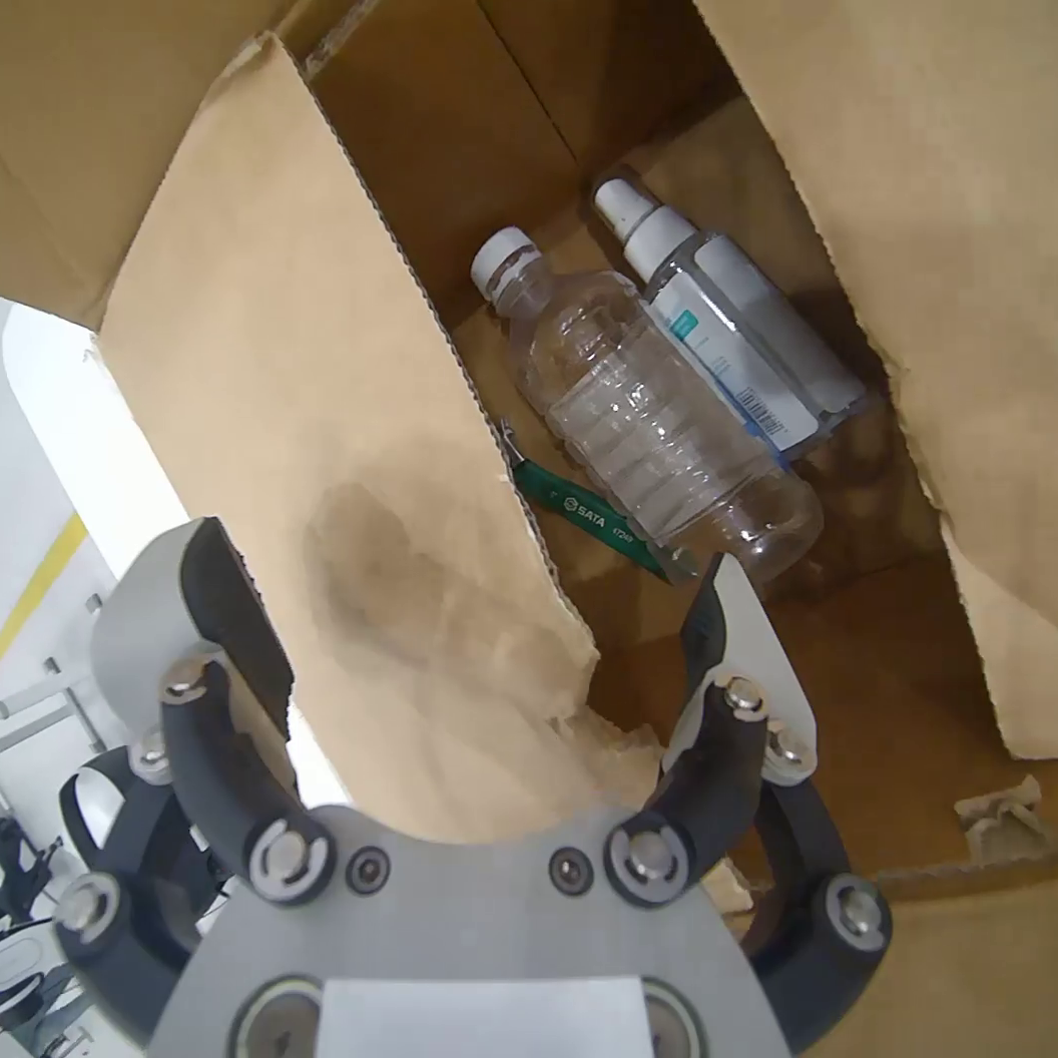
Camera-to-bottle at column 655, row 431 range?
Answer:
about 7.4 inches
Looking at this picture, how long is the bottle at column 655, row 431?
Answer:
about 7.4 inches
Set the gripper width for the bottle at column 655, row 431: how wide is it?
Answer:
about 2.2 inches
